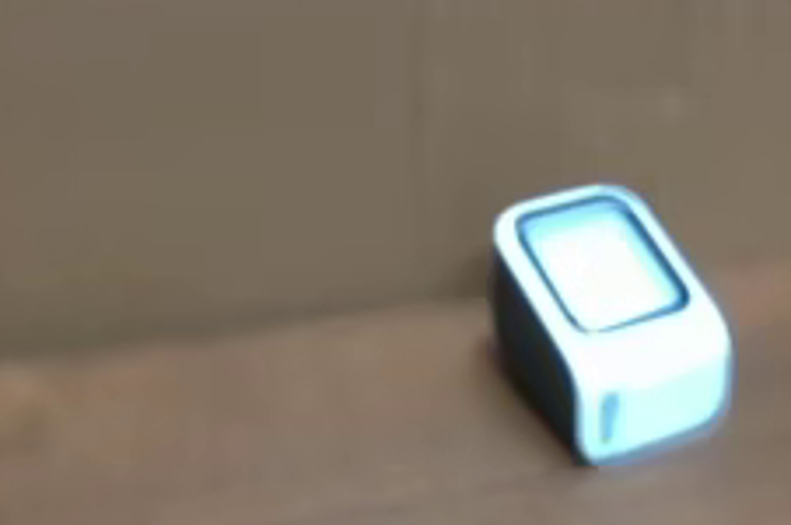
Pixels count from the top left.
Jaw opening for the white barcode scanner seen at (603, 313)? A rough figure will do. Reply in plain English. I'd estimate 0.11 metres.
